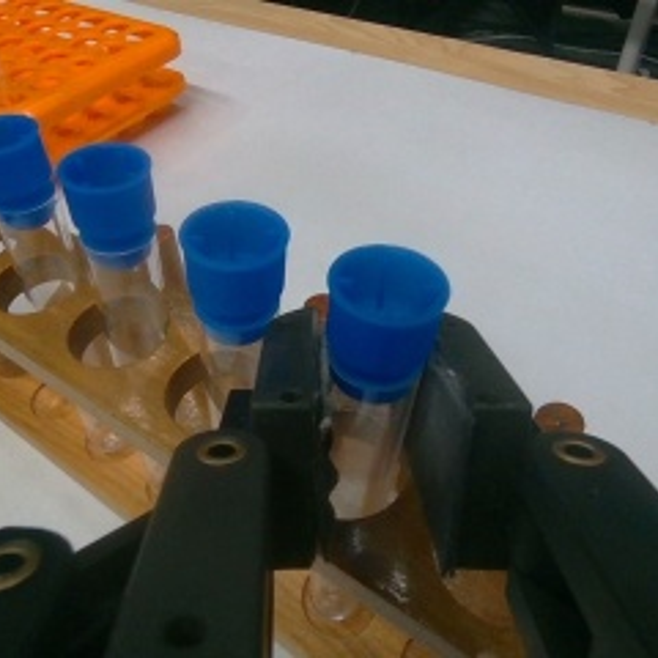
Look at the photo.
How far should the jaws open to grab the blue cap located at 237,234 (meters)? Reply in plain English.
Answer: A gripper closing on the blue cap located at 237,234 needs an opening of about 0.012 meters.
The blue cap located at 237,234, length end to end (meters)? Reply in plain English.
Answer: Physically, the blue cap located at 237,234 is about 0.019 meters in length.
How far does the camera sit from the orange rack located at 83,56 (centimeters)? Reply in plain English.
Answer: The orange rack located at 83,56 is at a depth of 33.4 centimeters.
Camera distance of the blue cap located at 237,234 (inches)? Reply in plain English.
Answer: From the viewpoint of this photo, the blue cap located at 237,234 is 3.1 inches away.
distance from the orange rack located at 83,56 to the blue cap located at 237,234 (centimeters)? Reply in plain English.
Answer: The orange rack located at 83,56 and the blue cap located at 237,234 are 31.5 centimeters apart.
